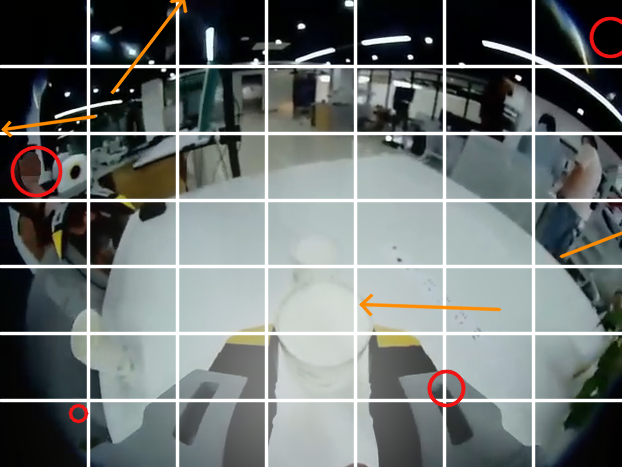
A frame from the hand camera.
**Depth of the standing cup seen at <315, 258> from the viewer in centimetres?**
24.9 centimetres

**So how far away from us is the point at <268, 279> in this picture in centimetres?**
31.5 centimetres

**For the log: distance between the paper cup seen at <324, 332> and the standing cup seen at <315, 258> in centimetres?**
15.5 centimetres

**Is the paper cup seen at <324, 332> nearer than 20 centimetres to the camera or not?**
yes

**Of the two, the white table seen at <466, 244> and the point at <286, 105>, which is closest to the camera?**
the white table seen at <466, 244>

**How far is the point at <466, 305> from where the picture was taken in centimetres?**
28.0 centimetres

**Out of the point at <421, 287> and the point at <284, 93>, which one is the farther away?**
the point at <284, 93>

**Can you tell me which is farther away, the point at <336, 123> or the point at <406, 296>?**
the point at <336, 123>

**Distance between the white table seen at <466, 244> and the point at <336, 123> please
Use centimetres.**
520.4 centimetres

